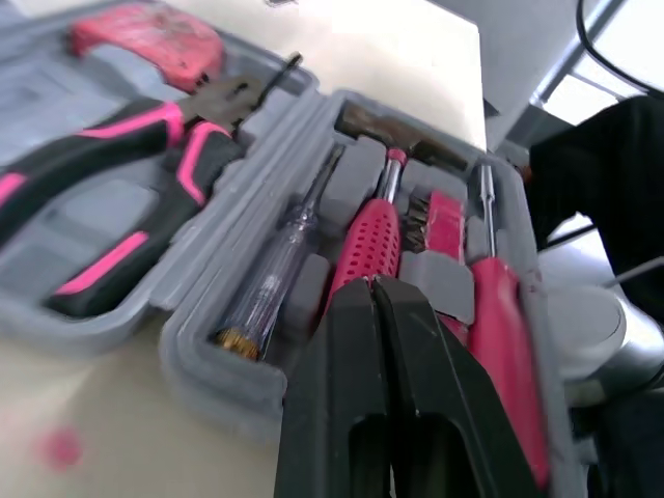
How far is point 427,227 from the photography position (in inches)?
6.89

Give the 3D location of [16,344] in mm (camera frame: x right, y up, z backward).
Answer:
(-77, -23, -96)

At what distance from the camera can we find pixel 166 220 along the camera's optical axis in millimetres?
122

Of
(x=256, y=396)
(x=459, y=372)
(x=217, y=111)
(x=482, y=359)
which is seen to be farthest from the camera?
(x=217, y=111)

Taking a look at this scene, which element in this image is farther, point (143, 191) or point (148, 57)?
point (148, 57)

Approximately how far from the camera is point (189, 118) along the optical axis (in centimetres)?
16.1

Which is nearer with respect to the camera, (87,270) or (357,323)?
(357,323)

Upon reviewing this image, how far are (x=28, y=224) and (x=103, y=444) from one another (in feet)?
0.22

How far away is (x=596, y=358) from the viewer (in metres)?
0.31

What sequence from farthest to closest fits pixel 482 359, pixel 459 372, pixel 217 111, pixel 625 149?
pixel 625 149, pixel 217 111, pixel 482 359, pixel 459 372

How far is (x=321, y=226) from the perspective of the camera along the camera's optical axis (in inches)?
6.15

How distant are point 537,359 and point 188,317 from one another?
115 mm

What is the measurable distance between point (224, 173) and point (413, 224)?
0.269 ft

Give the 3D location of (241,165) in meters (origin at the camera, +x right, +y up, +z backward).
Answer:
(-0.034, 0.031, -0.149)

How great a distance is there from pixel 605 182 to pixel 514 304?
90.4 centimetres

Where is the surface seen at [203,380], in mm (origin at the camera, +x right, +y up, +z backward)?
(-31, -31, -95)

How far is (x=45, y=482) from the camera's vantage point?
0.08 metres

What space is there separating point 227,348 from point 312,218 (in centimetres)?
6.5

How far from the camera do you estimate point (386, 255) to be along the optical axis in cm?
14.9

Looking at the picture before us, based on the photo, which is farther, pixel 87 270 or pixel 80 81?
pixel 80 81

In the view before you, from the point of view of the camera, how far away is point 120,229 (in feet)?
0.41

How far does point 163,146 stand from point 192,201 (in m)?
0.04

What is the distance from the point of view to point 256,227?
0.440 feet
